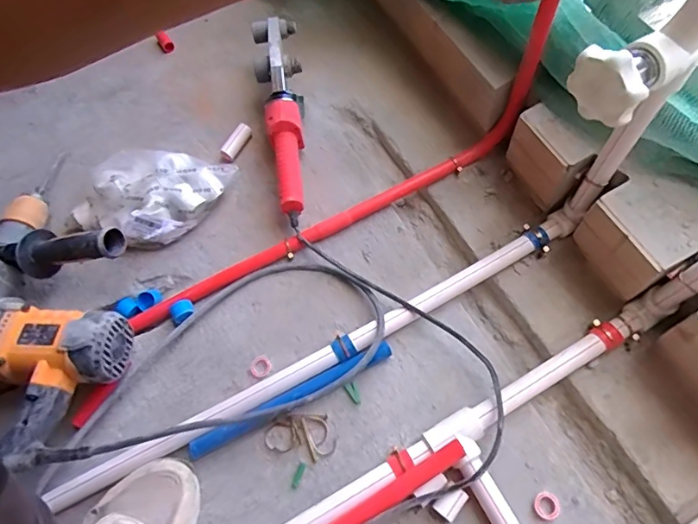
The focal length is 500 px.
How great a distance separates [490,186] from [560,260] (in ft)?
0.472

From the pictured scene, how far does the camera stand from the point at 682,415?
1.992 feet

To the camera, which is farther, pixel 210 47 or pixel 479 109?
pixel 210 47

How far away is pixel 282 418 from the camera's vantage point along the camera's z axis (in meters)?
0.623

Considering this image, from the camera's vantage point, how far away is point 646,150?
1.882 feet

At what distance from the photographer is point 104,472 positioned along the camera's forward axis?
59.0 centimetres

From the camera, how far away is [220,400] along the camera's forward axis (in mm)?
632

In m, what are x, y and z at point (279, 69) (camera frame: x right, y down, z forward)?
(-0.104, -0.292, 0.724)

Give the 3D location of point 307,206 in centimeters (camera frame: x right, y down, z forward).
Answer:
(-6.0, -8.2, 71.5)

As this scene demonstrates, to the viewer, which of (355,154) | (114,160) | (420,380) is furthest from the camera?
(355,154)

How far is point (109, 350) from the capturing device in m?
0.586

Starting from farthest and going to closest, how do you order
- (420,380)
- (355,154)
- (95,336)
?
(355,154) → (420,380) → (95,336)

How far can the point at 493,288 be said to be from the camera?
27.16 inches

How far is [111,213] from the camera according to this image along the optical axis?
0.704 metres

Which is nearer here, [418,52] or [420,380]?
[420,380]

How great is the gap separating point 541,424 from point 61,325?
574mm

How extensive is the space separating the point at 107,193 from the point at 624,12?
69.9 centimetres

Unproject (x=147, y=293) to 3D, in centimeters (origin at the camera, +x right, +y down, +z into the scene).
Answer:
(-27.7, 4.1, 69.0)

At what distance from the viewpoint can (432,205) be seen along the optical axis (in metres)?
0.746

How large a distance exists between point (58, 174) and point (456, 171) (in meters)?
0.606

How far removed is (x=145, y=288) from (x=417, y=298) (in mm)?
376

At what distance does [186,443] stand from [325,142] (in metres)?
0.470

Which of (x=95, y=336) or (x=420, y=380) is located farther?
(x=420, y=380)
